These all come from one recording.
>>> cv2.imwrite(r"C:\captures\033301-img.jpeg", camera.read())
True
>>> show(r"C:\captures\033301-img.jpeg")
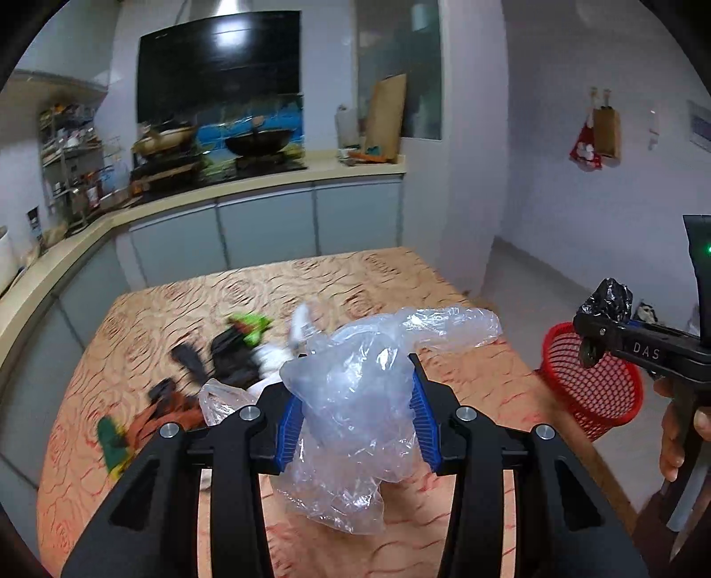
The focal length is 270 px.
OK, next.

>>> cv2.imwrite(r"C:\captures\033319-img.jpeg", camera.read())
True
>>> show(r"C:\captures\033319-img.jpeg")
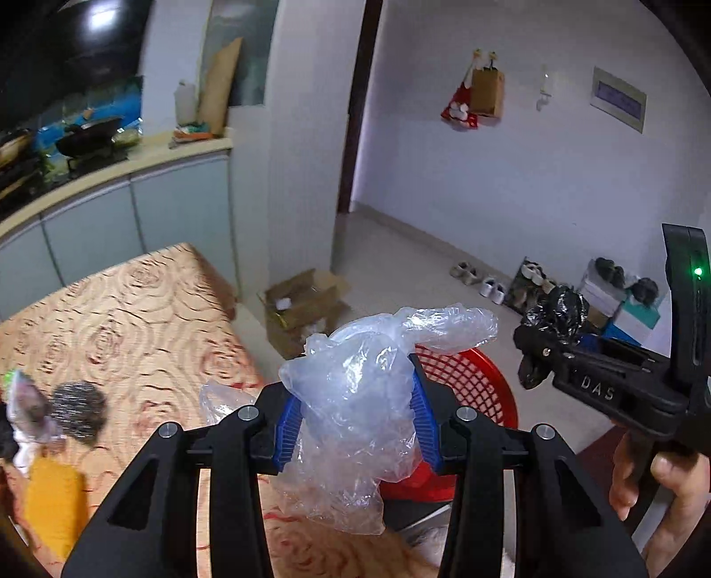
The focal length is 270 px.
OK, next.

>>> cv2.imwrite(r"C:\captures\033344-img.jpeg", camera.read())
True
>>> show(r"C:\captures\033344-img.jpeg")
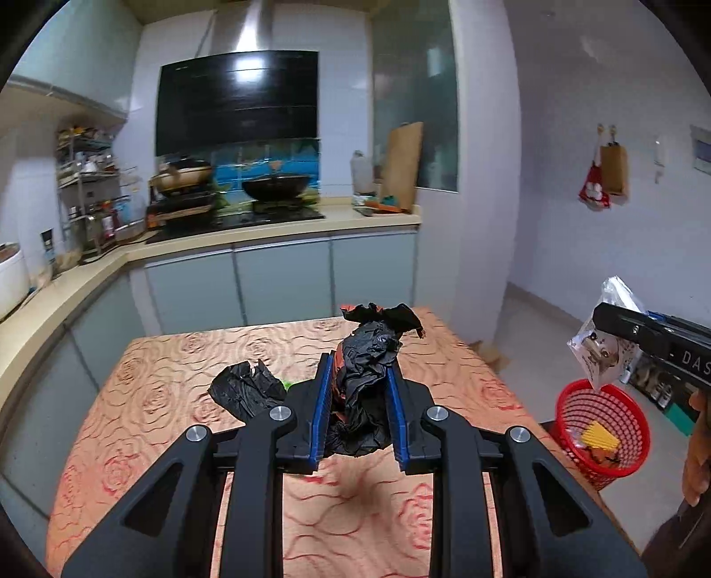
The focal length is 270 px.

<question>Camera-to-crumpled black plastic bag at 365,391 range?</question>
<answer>The camera sees the crumpled black plastic bag at 365,391 at a depth of 0.102 m.</answer>
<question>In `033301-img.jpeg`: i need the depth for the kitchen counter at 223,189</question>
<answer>From the lens, the kitchen counter at 223,189 is about 0.818 m away.</answer>
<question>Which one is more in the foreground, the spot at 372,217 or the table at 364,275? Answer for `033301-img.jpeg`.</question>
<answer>Out of the spot at 372,217 and the table at 364,275, closest to the camera is the table at 364,275.</answer>
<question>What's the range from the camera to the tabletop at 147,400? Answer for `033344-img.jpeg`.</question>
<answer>The camera sees the tabletop at 147,400 at a depth of 0.301 m.</answer>
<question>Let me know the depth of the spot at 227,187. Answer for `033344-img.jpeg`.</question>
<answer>From where the picture was taken, the spot at 227,187 is about 1.253 m away.</answer>
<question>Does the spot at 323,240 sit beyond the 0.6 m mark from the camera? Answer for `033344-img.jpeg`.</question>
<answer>Yes.</answer>
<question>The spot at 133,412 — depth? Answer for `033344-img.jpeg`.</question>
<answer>The spot at 133,412 is at a depth of 0.273 m.</answer>
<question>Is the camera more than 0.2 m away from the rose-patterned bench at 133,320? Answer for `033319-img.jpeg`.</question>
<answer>Yes.</answer>
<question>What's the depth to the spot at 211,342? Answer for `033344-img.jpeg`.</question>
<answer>The image puts the spot at 211,342 at a depth of 0.452 m.</answer>
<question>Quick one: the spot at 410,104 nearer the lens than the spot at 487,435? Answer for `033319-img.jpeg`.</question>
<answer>No.</answer>
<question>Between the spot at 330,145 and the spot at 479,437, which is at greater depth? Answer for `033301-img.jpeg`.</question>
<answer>Given the spot at 330,145 and the spot at 479,437, the farther one from the lens is the spot at 330,145.</answer>
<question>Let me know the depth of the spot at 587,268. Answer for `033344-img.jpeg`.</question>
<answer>Along the camera's viewing axis, the spot at 587,268 is 1.454 m out.</answer>
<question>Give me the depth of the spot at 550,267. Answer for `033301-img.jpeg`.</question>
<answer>From where the picture was taken, the spot at 550,267 is about 1.768 m away.</answer>
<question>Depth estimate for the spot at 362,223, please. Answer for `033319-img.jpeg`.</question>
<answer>The range from the camera to the spot at 362,223 is 2.197 m.</answer>
